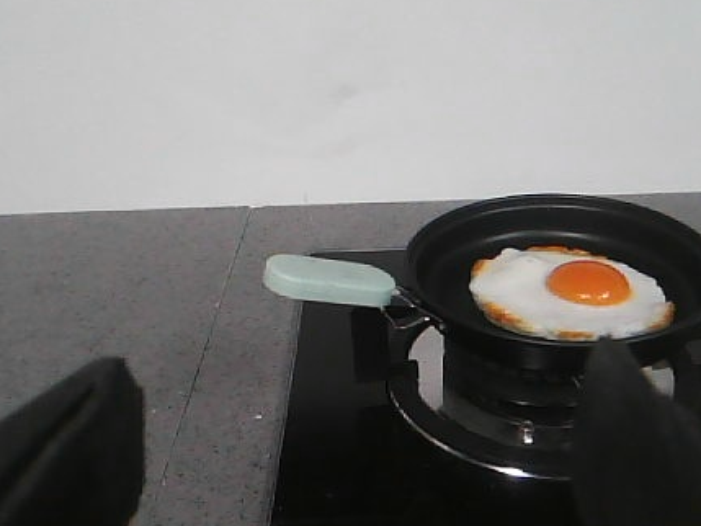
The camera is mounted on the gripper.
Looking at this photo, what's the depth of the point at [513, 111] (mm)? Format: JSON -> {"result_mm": 681}
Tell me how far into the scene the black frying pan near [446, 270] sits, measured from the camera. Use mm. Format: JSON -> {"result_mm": 464}
